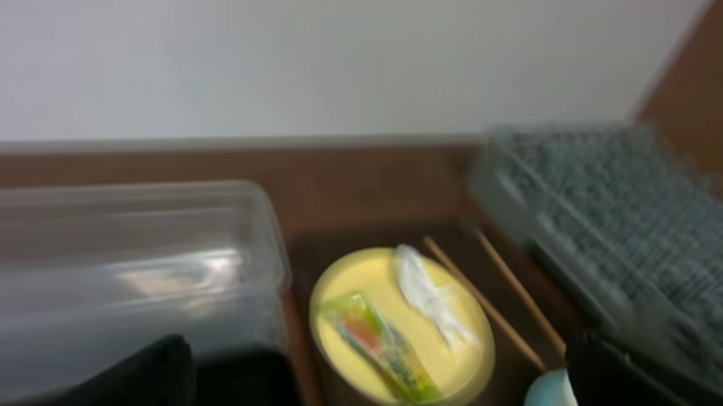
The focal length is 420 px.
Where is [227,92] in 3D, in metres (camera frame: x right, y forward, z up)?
(-0.183, 0.586, 0.151)

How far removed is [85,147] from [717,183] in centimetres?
110.1

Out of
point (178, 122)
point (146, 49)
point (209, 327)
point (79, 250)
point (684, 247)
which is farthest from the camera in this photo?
point (684, 247)

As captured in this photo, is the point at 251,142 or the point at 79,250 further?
the point at 251,142

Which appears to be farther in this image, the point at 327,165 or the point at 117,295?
the point at 327,165

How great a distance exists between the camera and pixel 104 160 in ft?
1.809

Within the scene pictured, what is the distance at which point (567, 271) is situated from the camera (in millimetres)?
521

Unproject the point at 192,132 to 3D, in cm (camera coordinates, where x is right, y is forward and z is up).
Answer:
(-23.8, 60.5, 9.9)

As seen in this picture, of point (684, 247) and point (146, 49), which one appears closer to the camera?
point (146, 49)

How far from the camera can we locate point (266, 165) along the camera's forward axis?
0.617 meters

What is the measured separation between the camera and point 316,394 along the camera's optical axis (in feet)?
1.222

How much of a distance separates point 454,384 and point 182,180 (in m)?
0.409

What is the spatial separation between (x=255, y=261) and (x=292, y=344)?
8.7 cm

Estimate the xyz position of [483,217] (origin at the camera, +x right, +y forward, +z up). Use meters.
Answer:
(0.185, 0.630, -0.022)

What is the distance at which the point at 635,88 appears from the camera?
0.897 m

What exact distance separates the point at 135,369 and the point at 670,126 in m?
1.094

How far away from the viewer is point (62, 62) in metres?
0.494

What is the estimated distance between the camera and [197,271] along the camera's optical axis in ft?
1.401

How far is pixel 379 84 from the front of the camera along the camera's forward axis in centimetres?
66.3

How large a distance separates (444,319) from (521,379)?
0.320ft

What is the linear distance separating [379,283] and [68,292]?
304mm

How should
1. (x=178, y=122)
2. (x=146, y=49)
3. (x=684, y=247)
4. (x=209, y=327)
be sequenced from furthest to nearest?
(x=684, y=247) → (x=178, y=122) → (x=146, y=49) → (x=209, y=327)

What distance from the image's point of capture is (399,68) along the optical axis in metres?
0.656
